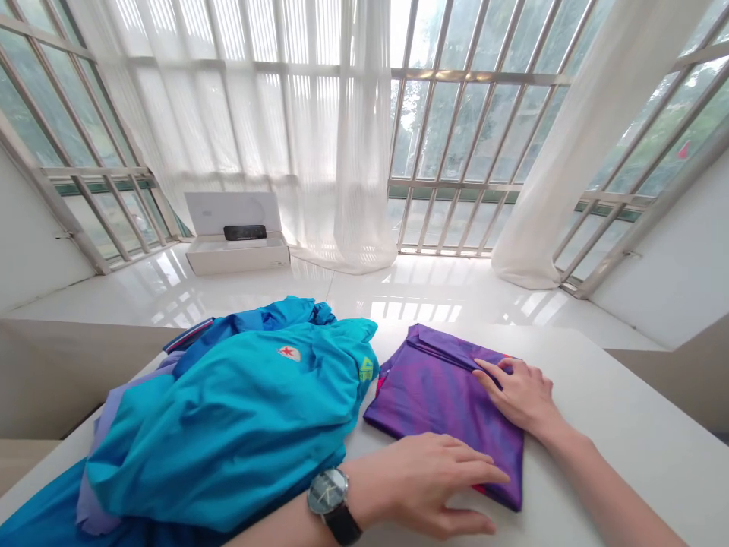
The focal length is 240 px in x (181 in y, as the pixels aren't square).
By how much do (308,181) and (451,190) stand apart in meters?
0.597

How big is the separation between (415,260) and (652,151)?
0.855 meters

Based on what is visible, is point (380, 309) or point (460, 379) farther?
point (380, 309)

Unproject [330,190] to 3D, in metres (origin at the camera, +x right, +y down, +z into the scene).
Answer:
(-0.134, -0.427, 0.908)

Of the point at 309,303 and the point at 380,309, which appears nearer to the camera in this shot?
the point at 309,303

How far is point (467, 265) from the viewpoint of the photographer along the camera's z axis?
1213 mm

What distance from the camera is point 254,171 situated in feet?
3.049

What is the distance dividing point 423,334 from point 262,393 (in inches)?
13.54

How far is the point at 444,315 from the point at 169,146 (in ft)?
5.511

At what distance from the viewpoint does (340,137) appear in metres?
0.818

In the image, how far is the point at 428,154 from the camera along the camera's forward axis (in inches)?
36.31

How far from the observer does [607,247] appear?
2.617 ft

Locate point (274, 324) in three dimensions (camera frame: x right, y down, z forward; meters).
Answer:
(-0.175, 0.129, 0.452)

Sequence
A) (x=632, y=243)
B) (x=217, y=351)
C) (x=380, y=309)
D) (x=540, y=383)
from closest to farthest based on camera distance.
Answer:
(x=217, y=351) < (x=540, y=383) < (x=632, y=243) < (x=380, y=309)

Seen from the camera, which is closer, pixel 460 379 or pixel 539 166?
pixel 460 379

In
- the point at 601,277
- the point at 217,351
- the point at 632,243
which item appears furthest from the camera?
the point at 601,277

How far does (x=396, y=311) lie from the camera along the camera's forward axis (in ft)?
4.905

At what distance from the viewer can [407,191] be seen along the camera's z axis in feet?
3.304

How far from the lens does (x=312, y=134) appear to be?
0.829 metres

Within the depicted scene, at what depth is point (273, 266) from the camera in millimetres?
974

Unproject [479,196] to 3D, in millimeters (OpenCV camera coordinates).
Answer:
(491, -433, 1018)

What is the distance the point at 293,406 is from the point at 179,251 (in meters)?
1.456

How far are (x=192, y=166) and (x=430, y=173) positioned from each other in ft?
3.141
